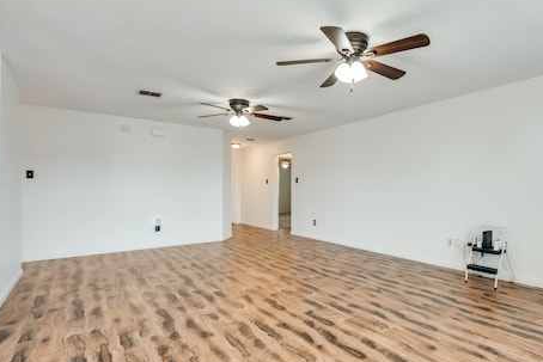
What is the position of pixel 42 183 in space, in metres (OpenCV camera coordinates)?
(-3.72, 0.05, 5.89)

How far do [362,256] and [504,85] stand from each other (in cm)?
342

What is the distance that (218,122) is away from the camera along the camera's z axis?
266 inches

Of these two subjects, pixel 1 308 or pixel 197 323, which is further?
pixel 1 308

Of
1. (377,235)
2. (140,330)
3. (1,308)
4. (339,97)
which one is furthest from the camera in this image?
(377,235)

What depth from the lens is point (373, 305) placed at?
319cm

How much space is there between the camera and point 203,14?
2641mm

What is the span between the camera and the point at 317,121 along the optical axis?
635cm

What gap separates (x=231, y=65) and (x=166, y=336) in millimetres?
2730

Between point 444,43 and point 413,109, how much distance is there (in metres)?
2.50

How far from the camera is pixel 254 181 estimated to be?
9.89 metres

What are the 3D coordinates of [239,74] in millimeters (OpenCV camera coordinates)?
(-340, -1254, 3897)

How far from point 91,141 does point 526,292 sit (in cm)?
713

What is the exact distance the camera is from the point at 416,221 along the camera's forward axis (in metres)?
5.03

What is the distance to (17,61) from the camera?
3.89 m

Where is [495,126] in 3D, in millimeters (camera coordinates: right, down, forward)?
(3082, -757, 3997)

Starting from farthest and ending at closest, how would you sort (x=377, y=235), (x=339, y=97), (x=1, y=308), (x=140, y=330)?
(x=377, y=235) → (x=339, y=97) → (x=1, y=308) → (x=140, y=330)

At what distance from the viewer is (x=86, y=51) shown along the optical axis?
11.5ft

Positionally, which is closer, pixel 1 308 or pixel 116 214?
pixel 1 308

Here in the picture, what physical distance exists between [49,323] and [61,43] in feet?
8.44

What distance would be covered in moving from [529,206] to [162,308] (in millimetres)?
4459

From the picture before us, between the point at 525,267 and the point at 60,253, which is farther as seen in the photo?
the point at 60,253

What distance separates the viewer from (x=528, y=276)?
3.60m
